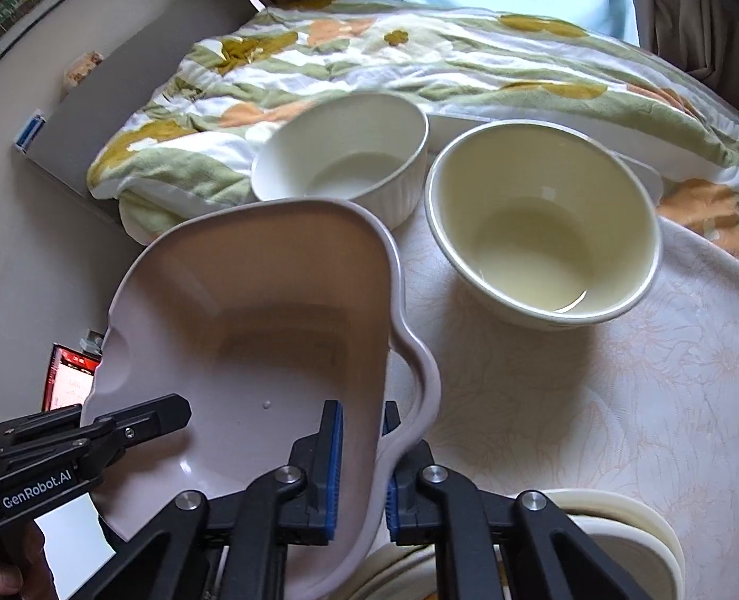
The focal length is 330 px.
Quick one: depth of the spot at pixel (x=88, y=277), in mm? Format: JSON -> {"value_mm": 767}
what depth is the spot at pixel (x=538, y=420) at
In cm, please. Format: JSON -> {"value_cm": 13.8}
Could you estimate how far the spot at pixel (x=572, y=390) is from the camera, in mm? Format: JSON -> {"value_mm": 138}
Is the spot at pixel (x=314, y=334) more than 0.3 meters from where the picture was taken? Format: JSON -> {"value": false}
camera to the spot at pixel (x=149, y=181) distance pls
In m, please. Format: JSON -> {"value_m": 0.460}
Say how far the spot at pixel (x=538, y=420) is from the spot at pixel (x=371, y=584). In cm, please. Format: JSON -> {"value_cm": 11.0}
